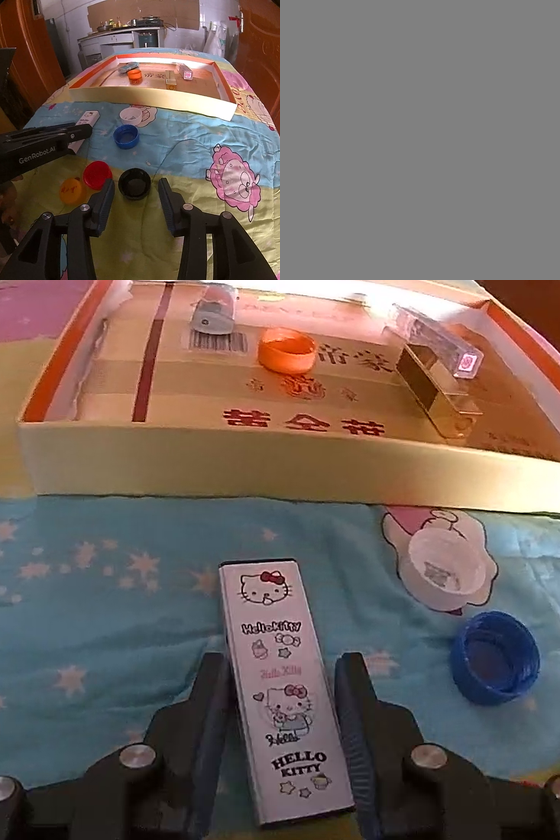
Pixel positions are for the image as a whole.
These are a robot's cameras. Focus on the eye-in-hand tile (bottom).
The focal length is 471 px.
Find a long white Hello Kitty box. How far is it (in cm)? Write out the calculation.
Pixel: (272, 616)
Edge pixels: (237, 695), (327, 680)
Size in pixels = √((327 - 237)² + (695 - 680)²) = 91 px
True size ≈ 2.4 cm
Distance = focal length · true size / size in pixels = 471 · 2.4 / 91 = 12.4 cm
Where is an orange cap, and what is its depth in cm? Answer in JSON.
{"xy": [286, 350], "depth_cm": 23.1}
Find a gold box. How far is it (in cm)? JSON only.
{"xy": [443, 386], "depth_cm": 22.2}
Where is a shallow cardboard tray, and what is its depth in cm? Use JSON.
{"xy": [291, 463], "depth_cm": 16.2}
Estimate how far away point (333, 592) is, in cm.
15.4
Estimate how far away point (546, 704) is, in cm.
13.9
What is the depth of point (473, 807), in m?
0.064
